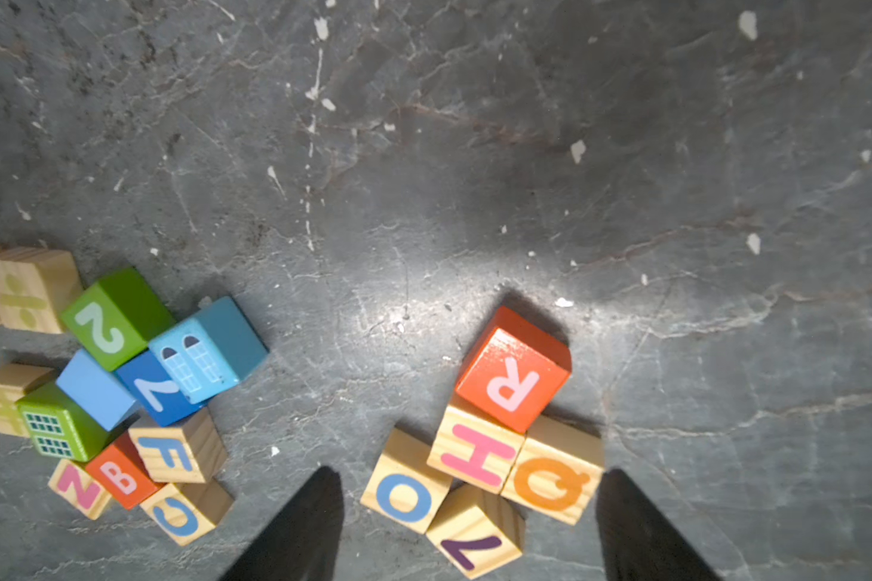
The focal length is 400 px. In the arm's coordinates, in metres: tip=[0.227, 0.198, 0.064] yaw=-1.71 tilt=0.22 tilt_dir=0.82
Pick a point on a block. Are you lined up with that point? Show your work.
Block: at (407, 488)
Spot straight below the gripper: (502, 371)
Error right in the image ≈ -0.037 m
Error up in the image ≈ -0.058 m
Image right, in the arm's axes = (cos(yaw), sin(yaw)) = (cos(-1.71), sin(-1.71)) = (-0.139, -0.990)
Image up, in the arm's axes = (-sin(yaw), cos(yaw)) = (0.990, -0.139)
Move = error right × image right + error up × image up = -0.037 × (-0.139, -0.990) + (-0.058) × (0.990, -0.139) = (-0.052, 0.045) m
Goal = tip + move = (0.227, 0.198) + (-0.052, 0.045) = (0.175, 0.243) m
Length of the move = √((-0.052)² + 0.045²) = 0.069 m
Lined up (within 0.02 m)? 0.069 ≥ 0.02, so no
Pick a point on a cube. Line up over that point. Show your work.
Cube: at (211, 352)
Spot straight below the gripper: (502, 371)
Error right in the image ≈ -0.108 m
Error up in the image ≈ -0.002 m
Image right, in the arm's axes = (cos(yaw), sin(yaw)) = (cos(-1.71), sin(-1.71)) = (-0.139, -0.990)
Image up, in the arm's axes = (-sin(yaw), cos(yaw)) = (0.990, -0.139)
Move = error right × image right + error up × image up = -0.108 × (-0.139, -0.990) + (-0.002) × (0.990, -0.139) = (0.013, 0.107) m
Goal = tip + move = (0.227, 0.198) + (0.013, 0.107) = (0.240, 0.305) m
Length of the move = √(0.013² + 0.107²) = 0.108 m
Already lined up (within 0.02 m)? 0.108 ≥ 0.02, so no
